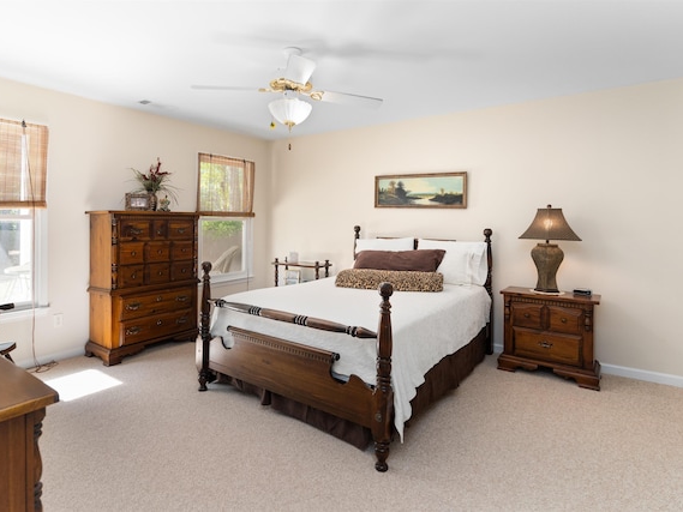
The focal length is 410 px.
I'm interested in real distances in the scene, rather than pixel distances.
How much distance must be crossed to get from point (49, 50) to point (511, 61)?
10.6 ft

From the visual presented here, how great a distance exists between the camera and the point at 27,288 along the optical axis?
355 cm

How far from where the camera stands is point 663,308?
134 inches

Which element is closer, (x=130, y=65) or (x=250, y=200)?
(x=130, y=65)

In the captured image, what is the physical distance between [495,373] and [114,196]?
3.99 m

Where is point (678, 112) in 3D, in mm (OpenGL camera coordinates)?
(2664, 1139, -3311)

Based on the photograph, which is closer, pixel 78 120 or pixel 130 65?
pixel 130 65

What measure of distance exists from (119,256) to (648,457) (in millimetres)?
4132

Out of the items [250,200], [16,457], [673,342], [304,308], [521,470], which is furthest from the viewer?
[250,200]

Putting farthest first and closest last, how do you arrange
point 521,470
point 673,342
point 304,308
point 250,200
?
point 250,200 > point 673,342 > point 304,308 > point 521,470

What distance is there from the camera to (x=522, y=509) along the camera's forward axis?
191cm

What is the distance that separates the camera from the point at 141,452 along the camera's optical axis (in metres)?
2.30

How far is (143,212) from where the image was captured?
3.81m

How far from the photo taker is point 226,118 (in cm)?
449

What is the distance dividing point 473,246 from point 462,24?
6.98 feet

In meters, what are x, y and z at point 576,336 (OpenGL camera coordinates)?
(1.92, -0.66, -3.40)

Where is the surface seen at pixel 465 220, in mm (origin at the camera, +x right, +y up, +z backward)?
(1287, 376, -4319)

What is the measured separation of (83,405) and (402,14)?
10.7 ft

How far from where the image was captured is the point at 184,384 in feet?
10.6

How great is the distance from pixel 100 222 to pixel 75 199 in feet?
1.07

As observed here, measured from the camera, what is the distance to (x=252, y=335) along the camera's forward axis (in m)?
2.80

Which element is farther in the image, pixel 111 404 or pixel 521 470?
pixel 111 404

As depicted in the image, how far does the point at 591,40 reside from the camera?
2644mm
